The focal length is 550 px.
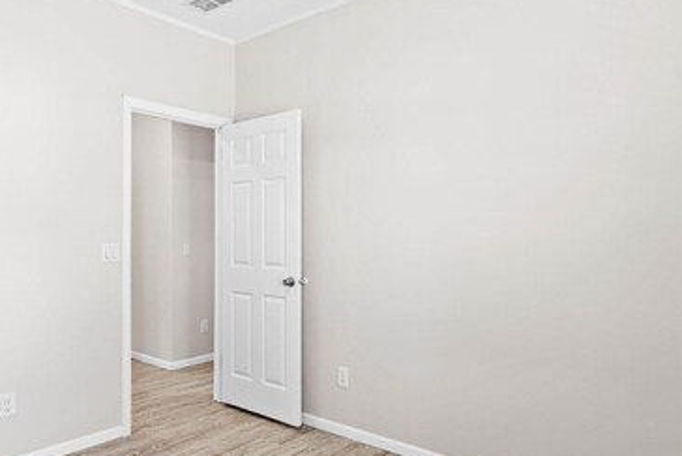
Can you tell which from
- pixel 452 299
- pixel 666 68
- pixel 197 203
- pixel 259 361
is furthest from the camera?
pixel 197 203

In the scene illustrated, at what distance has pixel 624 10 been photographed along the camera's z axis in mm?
2480

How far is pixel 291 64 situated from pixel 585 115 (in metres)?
1.92

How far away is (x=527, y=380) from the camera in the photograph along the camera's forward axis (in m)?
2.70

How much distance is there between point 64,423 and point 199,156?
2862 mm

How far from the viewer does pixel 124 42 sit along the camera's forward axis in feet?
10.9

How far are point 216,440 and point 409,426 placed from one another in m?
1.18

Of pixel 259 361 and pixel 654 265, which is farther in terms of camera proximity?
pixel 259 361

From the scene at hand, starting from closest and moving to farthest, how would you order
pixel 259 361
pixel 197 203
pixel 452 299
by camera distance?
pixel 452 299, pixel 259 361, pixel 197 203

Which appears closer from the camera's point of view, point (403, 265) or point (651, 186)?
point (651, 186)

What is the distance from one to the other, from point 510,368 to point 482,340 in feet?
0.62

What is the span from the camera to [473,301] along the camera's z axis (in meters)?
2.88

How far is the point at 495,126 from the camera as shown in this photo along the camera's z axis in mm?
2824

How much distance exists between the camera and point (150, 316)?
5090 millimetres

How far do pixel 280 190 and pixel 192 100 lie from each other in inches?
35.1

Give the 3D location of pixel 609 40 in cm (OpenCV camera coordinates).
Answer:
(115, -80, 251)

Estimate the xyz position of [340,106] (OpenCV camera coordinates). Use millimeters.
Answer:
(-20, -748, 3439)

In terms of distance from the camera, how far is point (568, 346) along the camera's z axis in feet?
8.47

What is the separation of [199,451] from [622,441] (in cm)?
218

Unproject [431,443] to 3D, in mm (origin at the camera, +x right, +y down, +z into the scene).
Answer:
(491, 1196, 3020)

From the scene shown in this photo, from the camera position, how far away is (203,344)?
518 cm

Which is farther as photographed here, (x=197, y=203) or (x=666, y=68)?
(x=197, y=203)

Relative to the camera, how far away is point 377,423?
3.24 m
